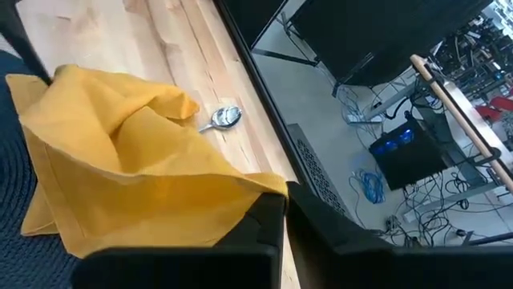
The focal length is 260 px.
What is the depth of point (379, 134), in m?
2.824
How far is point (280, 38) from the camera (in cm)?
265.9
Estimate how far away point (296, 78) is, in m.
2.440
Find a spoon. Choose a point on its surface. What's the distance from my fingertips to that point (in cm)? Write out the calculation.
Where the fingertips would meet: at (283, 190), depth ≈ 10.9 cm
Spoon: at (227, 116), depth ≈ 44.9 cm
Ahead = object depth − fingertip depth = 44.9 − 10.9 = 34.0 cm
Right of the fingertips ≈ -6.5 cm
Down from the fingertips ≈ -7.1 cm
Total distance = √(ahead² + right² + down²) = √(34.0² + (-6.5)² + (-7.1)²) = 35.3 cm
